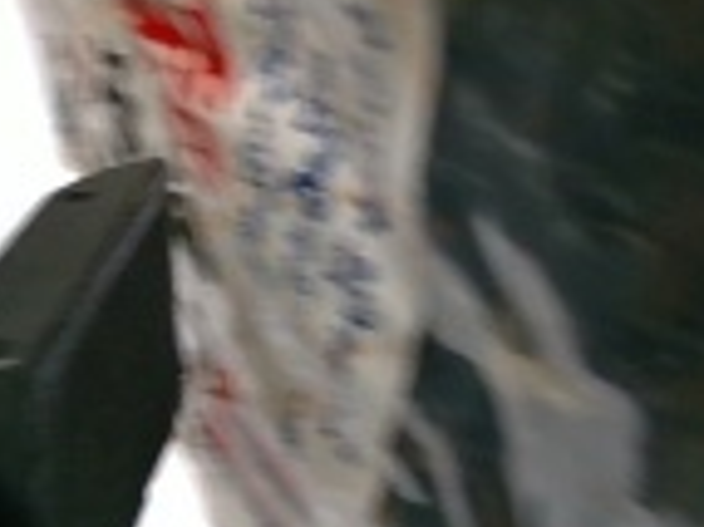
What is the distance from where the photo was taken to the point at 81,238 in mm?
94

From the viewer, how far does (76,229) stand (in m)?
0.095

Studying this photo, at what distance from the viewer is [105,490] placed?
0.290ft

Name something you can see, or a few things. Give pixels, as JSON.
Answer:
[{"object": "printed label", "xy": [273, 32]}]

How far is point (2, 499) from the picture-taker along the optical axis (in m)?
0.077

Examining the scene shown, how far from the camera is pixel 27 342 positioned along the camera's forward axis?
77 millimetres

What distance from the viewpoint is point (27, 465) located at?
76 millimetres

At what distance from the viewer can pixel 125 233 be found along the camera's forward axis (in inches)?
3.71
